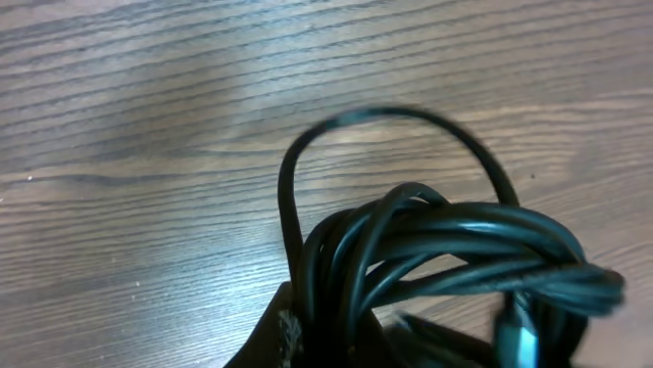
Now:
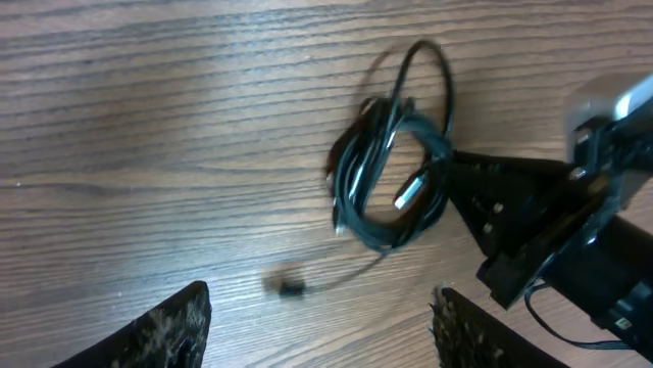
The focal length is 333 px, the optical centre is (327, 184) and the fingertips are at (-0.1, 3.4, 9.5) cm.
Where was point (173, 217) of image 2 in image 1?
[182, 204]
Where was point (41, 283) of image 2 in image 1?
[62, 274]
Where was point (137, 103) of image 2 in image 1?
[135, 89]
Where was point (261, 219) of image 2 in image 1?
[273, 202]
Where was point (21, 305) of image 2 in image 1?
[46, 295]
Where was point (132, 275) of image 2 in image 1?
[148, 264]
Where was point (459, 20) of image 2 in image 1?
out of view
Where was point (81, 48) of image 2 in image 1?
[73, 35]
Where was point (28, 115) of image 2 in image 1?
[30, 107]
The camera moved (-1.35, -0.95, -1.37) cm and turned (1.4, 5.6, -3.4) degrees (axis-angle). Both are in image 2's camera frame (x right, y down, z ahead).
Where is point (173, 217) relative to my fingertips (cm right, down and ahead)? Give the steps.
Match in image 1: (182, 204)
Lens distortion: small
With the camera's turn undone = (182, 204) rotated by (-1.4, -5.6, 3.4) degrees = (140, 203)
Shift in x = 140 - 173 = -33 px
Pixels from centre = 140 - 327 = -187 px
Depth = (focal length * move right - pixels from centre * move ahead) / shift = (333 * (-1.35) - (-187) * (-1.37)) / (-33) = (-449.55 - 256.19) / (-33) = -705.74 / (-33) = 21.4 cm
Right of the camera = (x - centre x) * depth / focal length = (173 - 327) * 21.4 / 333 = -9.9 cm
Down from the camera = (y - centre y) * depth / focal length = (217 - 184) * 21.4 / 333 = 2.1 cm
From the fingertips = (right, down, depth) - fingertips = (-9.9, 2.1, 21.4) - (-0.1, 3.4, 9.5) = (-9.8, -1.3, 11.9) cm
Would the fingertips close on that exact spot? no
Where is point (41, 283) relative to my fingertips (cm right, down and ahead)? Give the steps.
Match in image 1: (62, 274)
Lens distortion: small
With the camera's turn undone = (62, 274) rotated by (-1.4, -5.6, 3.4) degrees = (-4, 273)
Shift in x = -4 - 41 = -45 px
Pixels from centre = -4 - 327 = -331 px
Depth = (focal length * move right - pixels from centre * move ahead) / shift = (333 * (-1.35) - (-331) * (-1.37)) / (-45) = (-449.55 - 453.47) / (-45) = -903.02 / (-45) = 20.1 cm
Right of the camera: about -17.5 cm
Down from the camera: about 6.1 cm
From the fingertips = (right, down, depth) - fingertips = (-17.5, 6.1, 20.1) - (-0.1, 3.4, 9.5) = (-17.4, 2.7, 10.6) cm
Would the fingertips close on that exact spot? no
